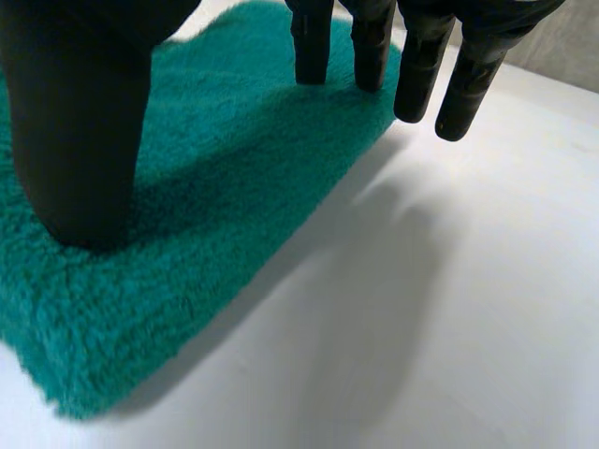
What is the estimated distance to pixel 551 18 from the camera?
483mm

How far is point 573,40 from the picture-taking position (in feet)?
1.565

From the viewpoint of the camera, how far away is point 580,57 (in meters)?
0.479

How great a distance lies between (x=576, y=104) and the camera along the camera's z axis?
41.2 centimetres
